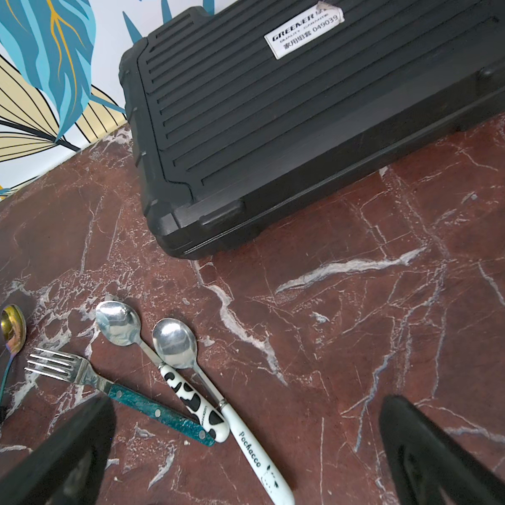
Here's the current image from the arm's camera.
[request] Which way does the small spoon at (115, 316) travel if it's shoved outward, away from the photo's middle, right or left?
[reply] Left
[request] To blur out the small spoon at (115, 316) for privacy, which half of the image should I blur, right or left?
[reply] Left
